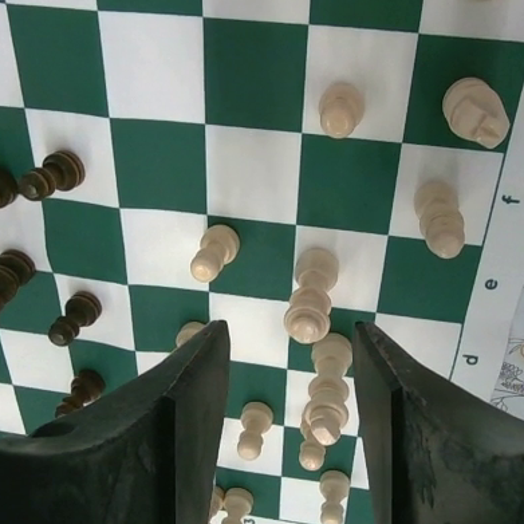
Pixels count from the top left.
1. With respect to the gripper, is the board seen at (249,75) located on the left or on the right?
left
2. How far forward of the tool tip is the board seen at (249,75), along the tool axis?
0.09 m
